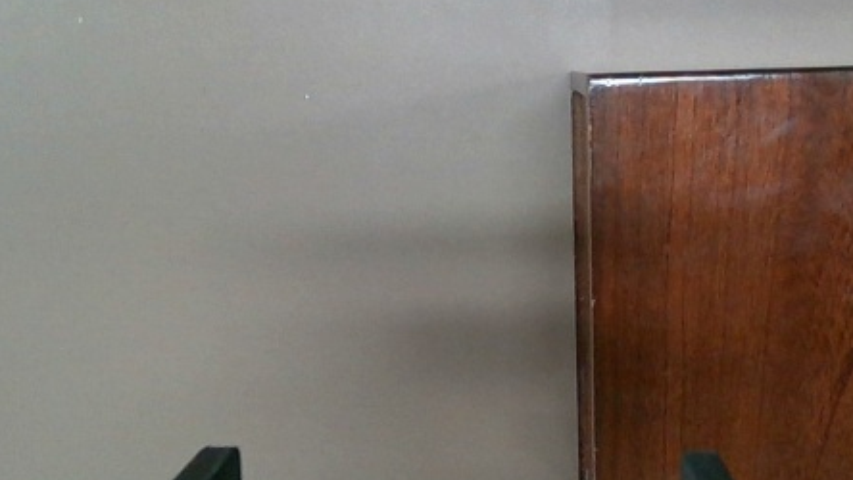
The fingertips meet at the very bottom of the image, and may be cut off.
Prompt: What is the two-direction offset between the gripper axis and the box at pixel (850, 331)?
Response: right by 17.9 cm / down by 2.7 cm

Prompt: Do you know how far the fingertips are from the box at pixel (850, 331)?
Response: 27.2 cm

